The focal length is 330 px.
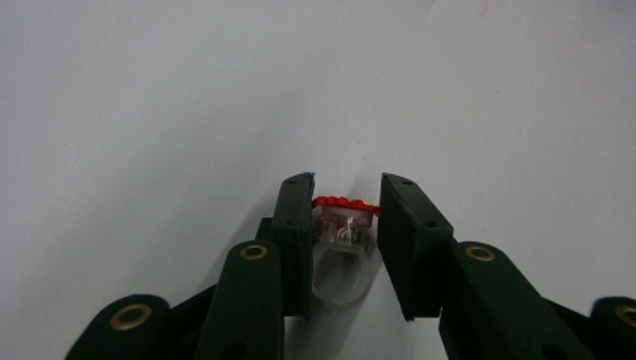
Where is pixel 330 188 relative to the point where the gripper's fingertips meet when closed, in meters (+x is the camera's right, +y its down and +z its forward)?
(-0.005, -0.004, 0.011)

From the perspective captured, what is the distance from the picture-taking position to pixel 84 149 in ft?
0.400

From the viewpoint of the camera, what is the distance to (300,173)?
0.126m

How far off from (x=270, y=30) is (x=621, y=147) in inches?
6.53

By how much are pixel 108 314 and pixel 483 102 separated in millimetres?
154

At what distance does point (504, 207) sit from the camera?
0.127 m

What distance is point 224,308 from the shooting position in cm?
5.4

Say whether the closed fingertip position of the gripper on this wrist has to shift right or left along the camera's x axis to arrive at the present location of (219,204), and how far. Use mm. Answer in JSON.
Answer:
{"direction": "left", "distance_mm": 45}

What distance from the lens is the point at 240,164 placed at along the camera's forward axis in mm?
125

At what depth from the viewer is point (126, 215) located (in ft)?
0.374

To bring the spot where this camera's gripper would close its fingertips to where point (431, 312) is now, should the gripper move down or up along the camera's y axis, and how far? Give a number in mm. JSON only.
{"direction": "down", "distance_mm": 24}

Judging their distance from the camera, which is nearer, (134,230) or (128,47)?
(134,230)

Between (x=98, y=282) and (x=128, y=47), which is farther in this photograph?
(x=128, y=47)

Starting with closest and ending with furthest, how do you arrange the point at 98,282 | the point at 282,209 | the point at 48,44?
the point at 282,209, the point at 98,282, the point at 48,44

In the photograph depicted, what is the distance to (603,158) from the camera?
14.0 centimetres

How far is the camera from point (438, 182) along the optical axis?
0.129 metres

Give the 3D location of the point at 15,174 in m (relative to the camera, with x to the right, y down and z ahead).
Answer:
(-0.109, -0.002, 0.116)

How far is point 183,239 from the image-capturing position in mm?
113

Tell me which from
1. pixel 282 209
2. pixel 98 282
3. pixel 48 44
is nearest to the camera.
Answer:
pixel 282 209

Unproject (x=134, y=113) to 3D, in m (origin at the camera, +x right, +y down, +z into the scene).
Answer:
(-0.073, -0.027, 0.129)

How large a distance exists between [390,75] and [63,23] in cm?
14.7

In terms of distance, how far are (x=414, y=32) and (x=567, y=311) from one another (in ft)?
0.452

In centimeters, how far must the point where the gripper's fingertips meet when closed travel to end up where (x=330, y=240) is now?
2.5

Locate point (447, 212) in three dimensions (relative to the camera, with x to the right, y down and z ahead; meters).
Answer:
(0.050, 0.012, 0.124)

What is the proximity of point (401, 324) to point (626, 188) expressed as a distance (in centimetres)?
11.4

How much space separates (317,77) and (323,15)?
0.038 metres

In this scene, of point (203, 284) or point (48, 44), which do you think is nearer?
point (203, 284)
